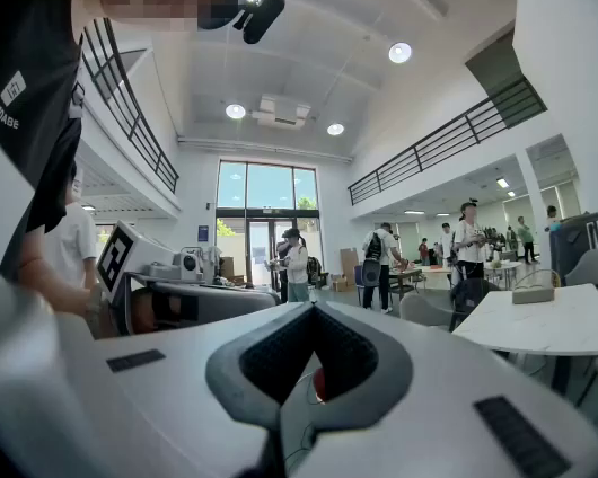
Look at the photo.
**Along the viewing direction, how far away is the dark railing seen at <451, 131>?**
237.1 cm

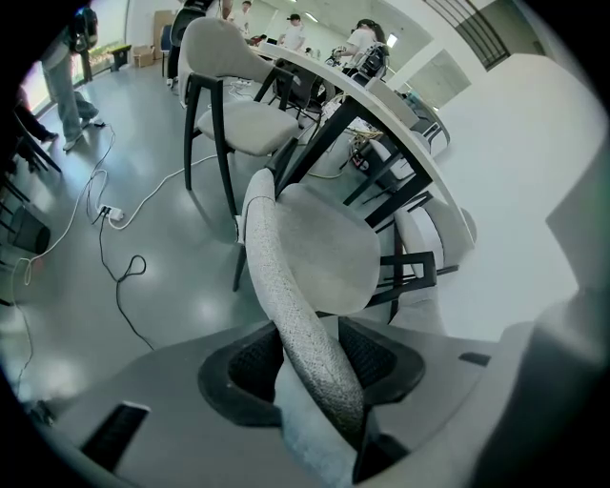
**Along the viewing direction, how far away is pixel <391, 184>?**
153.8 cm

